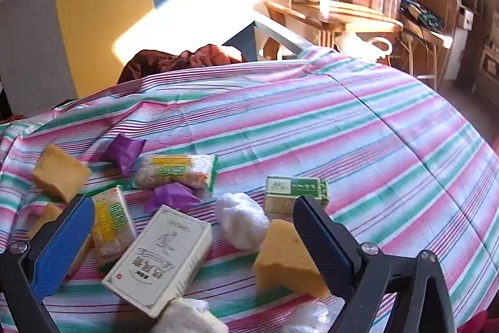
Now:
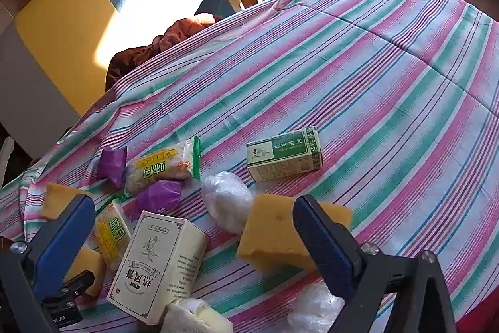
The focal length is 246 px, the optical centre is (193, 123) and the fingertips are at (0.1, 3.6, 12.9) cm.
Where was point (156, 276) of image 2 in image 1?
[170, 269]
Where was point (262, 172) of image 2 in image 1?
[274, 203]
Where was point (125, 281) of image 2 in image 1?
[130, 268]
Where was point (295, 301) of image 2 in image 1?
[289, 315]
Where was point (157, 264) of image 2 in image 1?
[172, 258]
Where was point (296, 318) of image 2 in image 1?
[293, 328]
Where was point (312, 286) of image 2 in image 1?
[309, 303]
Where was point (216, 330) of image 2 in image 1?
[219, 332]
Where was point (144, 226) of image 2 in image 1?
[163, 219]
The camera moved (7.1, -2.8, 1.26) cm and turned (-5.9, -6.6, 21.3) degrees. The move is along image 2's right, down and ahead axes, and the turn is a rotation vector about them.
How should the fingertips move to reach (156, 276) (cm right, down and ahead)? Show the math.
In image 1: (170, 269)
Lens distortion: too large to triangulate
Estimated depth: about 16.7 cm
Right of the camera: about -2.9 cm
Down from the camera: about 12.1 cm
From the fingertips = (right, down, depth) - fingertips = (-2.9, 12.1, 16.7) - (0.1, 3.6, 12.9) = (-3.0, 8.5, 3.8) cm
Would closing now pinch that exact spot? no
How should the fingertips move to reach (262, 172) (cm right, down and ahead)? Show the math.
In image 1: (274, 203)
Lens distortion: too large to triangulate
Estimated depth: about 22.4 cm
Right of the camera: about 6.6 cm
Down from the camera: about 4.6 cm
From the fingertips = (right, down, depth) - fingertips = (6.6, 4.6, 22.4) - (0.1, 3.6, 12.9) = (6.5, 1.0, 9.5) cm
Would closing now pinch that exact spot? no
